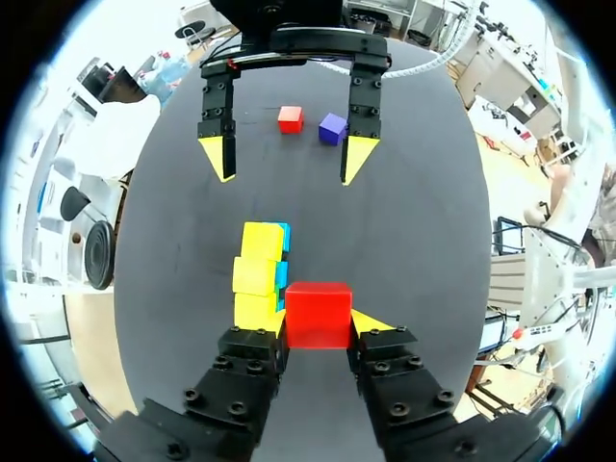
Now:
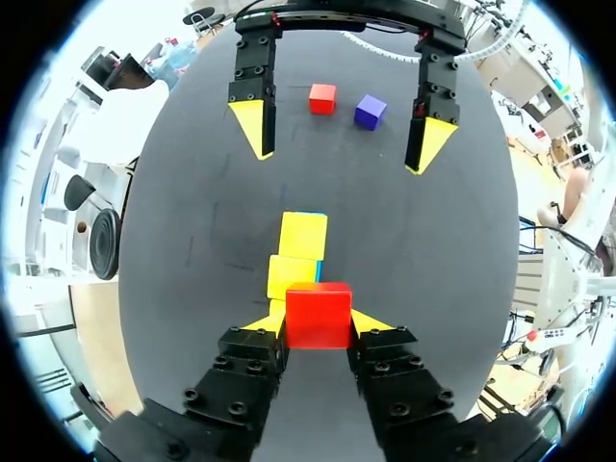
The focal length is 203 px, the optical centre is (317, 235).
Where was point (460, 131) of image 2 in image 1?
[425, 137]
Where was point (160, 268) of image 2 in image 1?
[151, 275]
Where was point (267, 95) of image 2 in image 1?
[225, 131]
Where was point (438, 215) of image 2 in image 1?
[400, 218]
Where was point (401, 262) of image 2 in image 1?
[364, 264]
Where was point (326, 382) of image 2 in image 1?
[302, 379]
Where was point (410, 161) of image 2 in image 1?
[342, 174]
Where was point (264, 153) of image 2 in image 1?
[225, 176]
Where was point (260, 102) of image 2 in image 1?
[220, 138]
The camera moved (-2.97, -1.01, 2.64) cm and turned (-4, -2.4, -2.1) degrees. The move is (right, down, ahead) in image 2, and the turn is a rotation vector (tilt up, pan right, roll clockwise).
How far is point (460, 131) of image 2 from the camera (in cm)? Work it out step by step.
In image 1: (425, 137)
Lens distortion: too large to triangulate
Estimated depth ≈ 23.3 cm
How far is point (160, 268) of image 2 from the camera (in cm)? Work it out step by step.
In image 1: (151, 275)
Lens distortion: too large to triangulate
Estimated depth ≈ 22.9 cm
